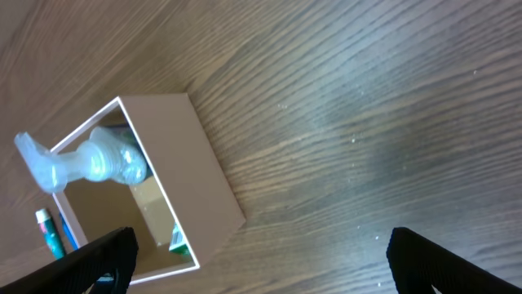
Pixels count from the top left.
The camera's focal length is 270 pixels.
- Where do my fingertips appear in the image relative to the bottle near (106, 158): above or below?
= Below
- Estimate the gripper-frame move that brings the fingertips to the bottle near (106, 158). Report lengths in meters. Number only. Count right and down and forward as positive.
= -0.148, 0.046, 0.154
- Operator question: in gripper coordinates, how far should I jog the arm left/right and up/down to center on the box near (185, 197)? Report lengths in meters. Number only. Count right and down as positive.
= -0.077, 0.092
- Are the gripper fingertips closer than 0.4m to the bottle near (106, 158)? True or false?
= True
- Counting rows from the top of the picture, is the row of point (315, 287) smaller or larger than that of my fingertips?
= Larger
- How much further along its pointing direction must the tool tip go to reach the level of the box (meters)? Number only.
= 0.156
